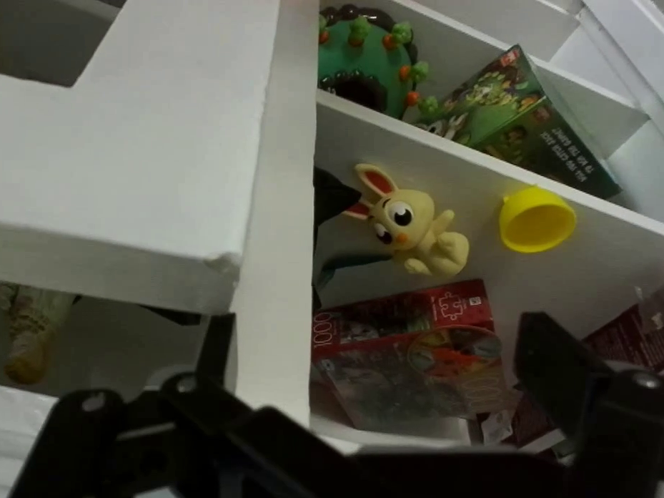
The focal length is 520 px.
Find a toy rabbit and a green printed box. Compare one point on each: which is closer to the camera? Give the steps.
Toy rabbit: at (430, 249), depth: about 46.1 cm
Green printed box: at (497, 115), depth: about 61.4 cm
Compare the depths: 46.1 < 61.4
Answer: toy rabbit
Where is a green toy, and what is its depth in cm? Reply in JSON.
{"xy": [373, 72], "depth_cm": 62.6}
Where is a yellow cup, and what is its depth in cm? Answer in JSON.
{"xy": [535, 215], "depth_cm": 45.2}
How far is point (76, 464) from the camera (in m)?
0.09
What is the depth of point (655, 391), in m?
0.11
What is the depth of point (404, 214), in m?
0.44
